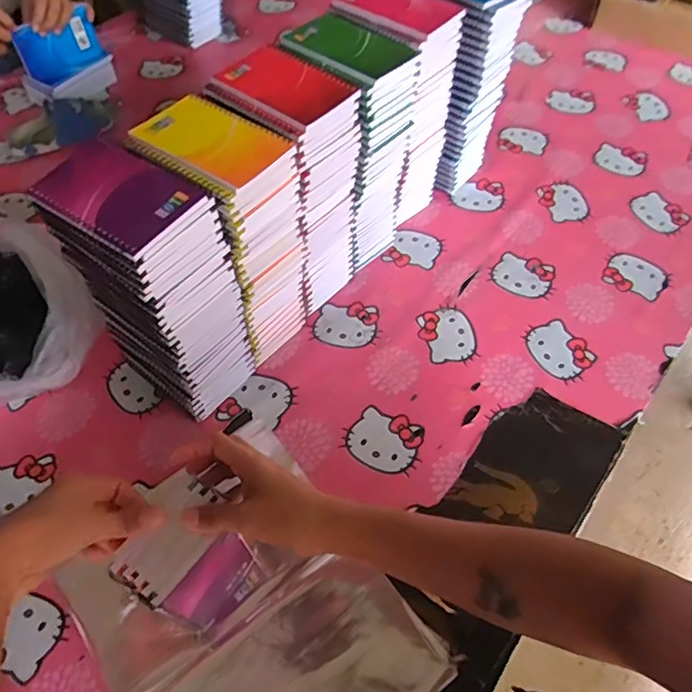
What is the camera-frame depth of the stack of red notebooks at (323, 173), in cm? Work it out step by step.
Edge pixels: (248, 54), (352, 277)
Real size parallel to the image plane ≈ 29.1 cm
Size in pixels = √((352 − 248)² + (277 − 54)²) = 246 px
Focal length ≈ 550 px
Depth = focal length × real size ÷ size in pixels = 550 × 29.1 ÷ 246 = 65.1 cm
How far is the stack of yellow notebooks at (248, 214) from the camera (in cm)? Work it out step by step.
Edge pixels: (174, 102), (303, 323)
Real size parallel to the image plane ≈ 28.0 cm
Size in pixels = √((303 − 174)² + (323 − 102)²) = 256 px
Depth = focal length × real size ÷ size in pixels = 550 × 28.0 ÷ 256 = 60.2 cm
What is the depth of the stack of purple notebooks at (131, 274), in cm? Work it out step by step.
Edge pixels: (87, 143), (234, 392)
Real size parallel to the image plane ≈ 29.7 cm
Size in pixels = √((234 − 87)² + (392 − 143)²) = 289 px
Depth = focal length × real size ÷ size in pixels = 550 × 29.7 ÷ 289 = 56.5 cm
